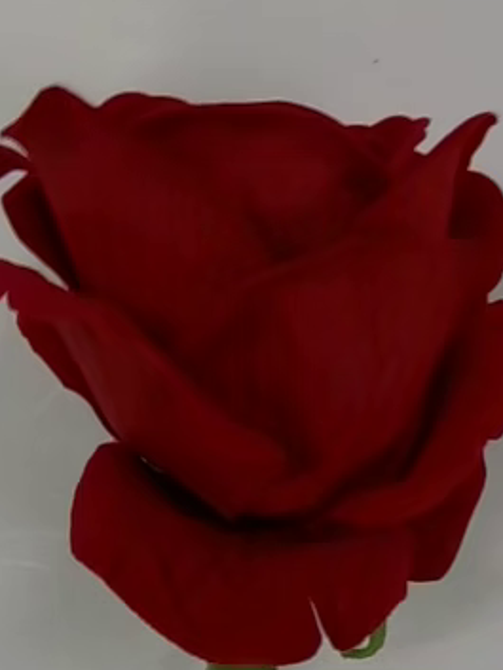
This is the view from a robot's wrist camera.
**Where along the depth axis is the point at x=192, y=8, counting from the camera? Roughly is fine. Reply in plain English.**
15 centimeters from the camera.

**Checking: how far is the point at x=391, y=27 from the point at x=192, y=8? Roughly is fine. Reply in plain English.**
Just about 4 centimeters.

**Tell me how far into the scene the point at x=76, y=61 sits, measured from the camera. Roughly is fine. Reply in plain English.**
It's roughly 15 centimeters from the lens.

**How much distance lies between the point at x=295, y=76 and the point at x=76, y=61, point to point? Roughly is fine. Reply in plain English.**
Just about 4 centimeters.

**Give the depth of the point at x=295, y=76 relative to the camera. Roughly is fine. Reply in plain English.**
Maybe 15 centimeters.

**distance camera the point at x=363, y=78
Roughly is fine. Reply in plain English.**
I'd say 15 centimeters.

**If I'm looking through this camera, how far away is the point at x=391, y=27? Roughly is fine. Reply in plain English.**
The point at x=391, y=27 sits about 15 centimeters away.

